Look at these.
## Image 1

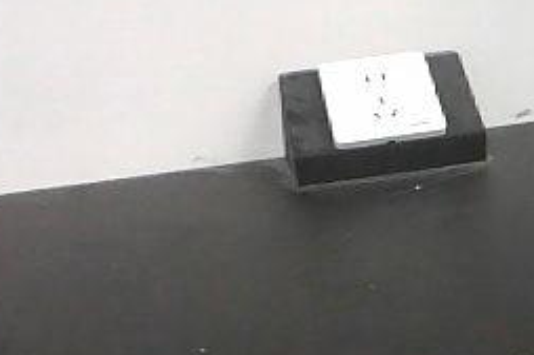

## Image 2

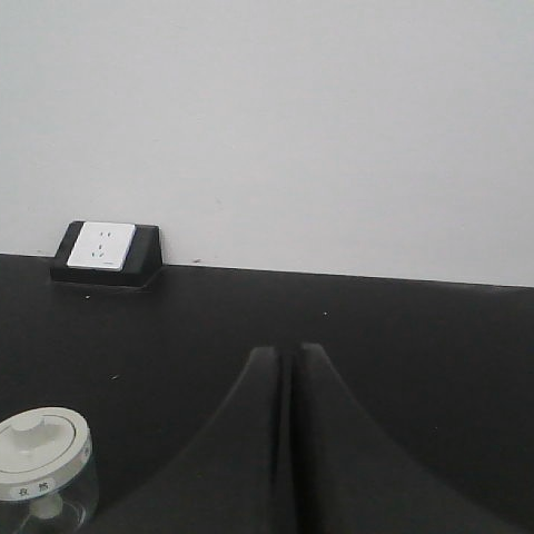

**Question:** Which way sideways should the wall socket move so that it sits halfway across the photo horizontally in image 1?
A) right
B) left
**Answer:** B

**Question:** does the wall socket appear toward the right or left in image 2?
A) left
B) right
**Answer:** A

